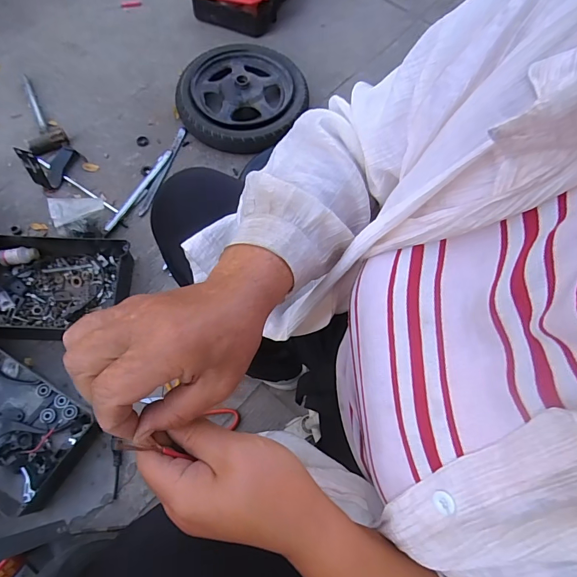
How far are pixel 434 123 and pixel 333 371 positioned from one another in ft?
0.80

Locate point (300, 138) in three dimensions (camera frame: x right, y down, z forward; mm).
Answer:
(8, -123, 345)

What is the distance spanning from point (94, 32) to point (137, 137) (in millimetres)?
476

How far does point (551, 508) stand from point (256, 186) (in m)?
0.26

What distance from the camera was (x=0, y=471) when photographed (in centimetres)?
67.9

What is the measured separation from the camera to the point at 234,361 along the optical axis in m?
0.23

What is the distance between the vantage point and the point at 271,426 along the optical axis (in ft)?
2.52

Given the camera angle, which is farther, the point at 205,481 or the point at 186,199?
the point at 186,199

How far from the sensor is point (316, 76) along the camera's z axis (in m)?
1.23

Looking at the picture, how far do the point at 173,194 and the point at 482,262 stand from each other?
0.37 metres

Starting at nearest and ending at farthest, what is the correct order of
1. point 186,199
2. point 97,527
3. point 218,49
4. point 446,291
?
1. point 446,291
2. point 186,199
3. point 97,527
4. point 218,49

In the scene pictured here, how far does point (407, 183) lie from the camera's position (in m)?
0.29

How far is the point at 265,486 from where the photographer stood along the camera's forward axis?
0.21 meters

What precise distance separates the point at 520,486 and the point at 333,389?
0.756 ft

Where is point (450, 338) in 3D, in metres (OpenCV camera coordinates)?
(0.098, 0.033, 0.245)

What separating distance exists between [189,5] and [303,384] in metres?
1.35

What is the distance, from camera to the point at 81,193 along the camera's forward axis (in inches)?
38.72

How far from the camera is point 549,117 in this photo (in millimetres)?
179

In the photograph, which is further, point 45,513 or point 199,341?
point 45,513

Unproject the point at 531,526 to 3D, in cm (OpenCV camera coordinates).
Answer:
(10.6, 10.6, 16.9)

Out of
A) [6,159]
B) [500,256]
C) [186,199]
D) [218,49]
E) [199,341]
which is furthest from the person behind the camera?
[218,49]

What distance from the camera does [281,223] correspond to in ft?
0.96

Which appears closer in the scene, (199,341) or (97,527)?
(199,341)
